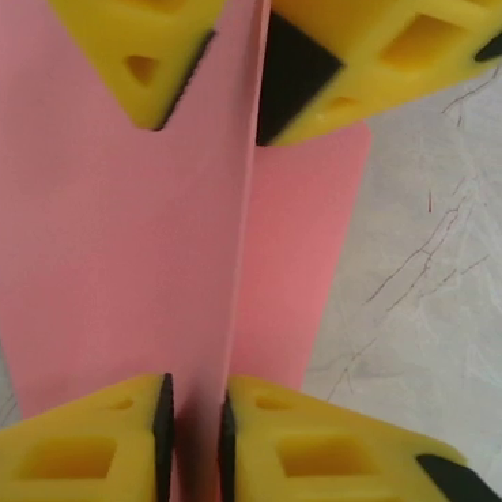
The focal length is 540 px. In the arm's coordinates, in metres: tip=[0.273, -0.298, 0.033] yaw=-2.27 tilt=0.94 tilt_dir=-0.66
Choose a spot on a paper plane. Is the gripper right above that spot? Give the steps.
Paper plane: pixel (90, 215)
Spot straight below the gripper: (194, 403)
Gap right in the picture ≈ -0.025 m
Gap up in the picture ≈ 0.044 m
Picture right, in the arm's axes = (cos(yaw), sin(yaw)) = (cos(-2.27), sin(-2.27)) = (-0.644, -0.765)
Picture up, in the arm's axes = (-sin(yaw), cos(yaw)) = (0.765, -0.644)
Move = gap right * picture right + gap up * picture up = -0.025 * (-0.644, -0.765) + 0.044 * (0.765, -0.644) = (0.050, -0.009) m
Target = tip + move = (0.273, -0.298) + (0.050, -0.009) = (0.323, -0.307) m
Length of the move = sqrt(0.050^2 + (-0.009)^2) = 0.051 m
Lined up (within 0.02 m)? 0.051 >= 0.02, so no
